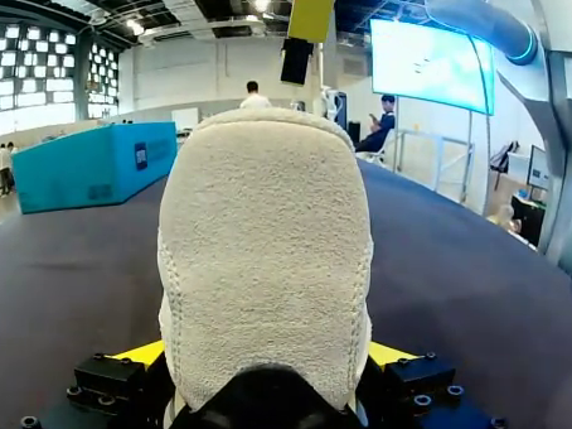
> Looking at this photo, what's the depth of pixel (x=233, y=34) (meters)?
5.590 meters
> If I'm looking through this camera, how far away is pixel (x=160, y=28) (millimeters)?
4786 millimeters
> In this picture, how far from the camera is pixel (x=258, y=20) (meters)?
4.889 meters
